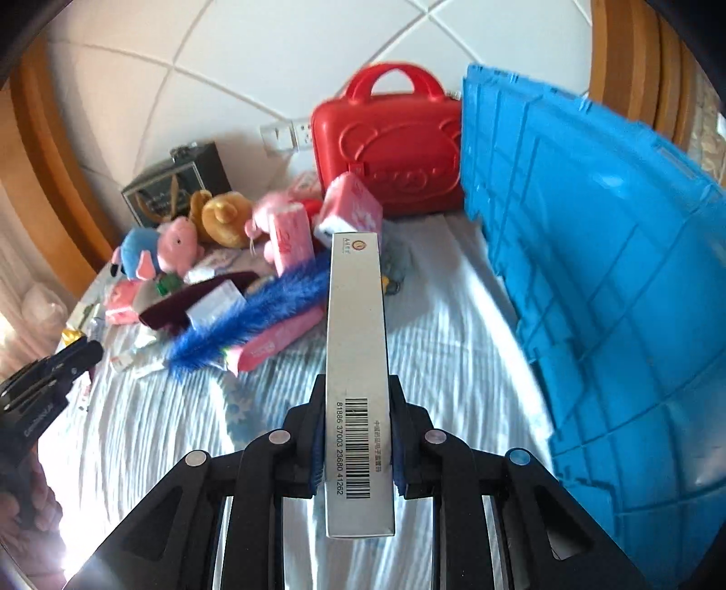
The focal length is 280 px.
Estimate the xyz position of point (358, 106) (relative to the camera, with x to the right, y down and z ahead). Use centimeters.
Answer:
(0.3, -29.2, 33.0)

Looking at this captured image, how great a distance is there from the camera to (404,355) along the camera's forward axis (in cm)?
31.7

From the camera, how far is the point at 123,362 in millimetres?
391

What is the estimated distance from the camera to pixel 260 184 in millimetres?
632

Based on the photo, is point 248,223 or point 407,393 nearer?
point 407,393

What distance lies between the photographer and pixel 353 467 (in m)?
0.09

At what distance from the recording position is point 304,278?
1.146 ft

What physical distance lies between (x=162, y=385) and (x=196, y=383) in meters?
0.07

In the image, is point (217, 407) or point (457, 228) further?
point (457, 228)

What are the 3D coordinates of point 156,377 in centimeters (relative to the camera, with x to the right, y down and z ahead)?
(-32.4, 11.1, 36.0)

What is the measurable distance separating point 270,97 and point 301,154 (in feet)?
0.55

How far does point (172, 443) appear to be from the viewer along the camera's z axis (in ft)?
0.94

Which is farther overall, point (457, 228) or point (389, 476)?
point (457, 228)

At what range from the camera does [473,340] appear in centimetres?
31.0

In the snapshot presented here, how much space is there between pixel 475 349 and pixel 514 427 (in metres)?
0.10

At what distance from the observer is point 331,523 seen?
0.249ft

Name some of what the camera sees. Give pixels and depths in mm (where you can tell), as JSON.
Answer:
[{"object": "long grey box", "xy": [356, 313], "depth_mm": 122}, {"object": "blue feather duster", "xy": [254, 322], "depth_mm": 331}, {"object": "blue crate", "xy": [590, 272]}, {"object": "red case", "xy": [390, 150], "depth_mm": 384}]

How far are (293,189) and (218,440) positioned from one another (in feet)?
1.58
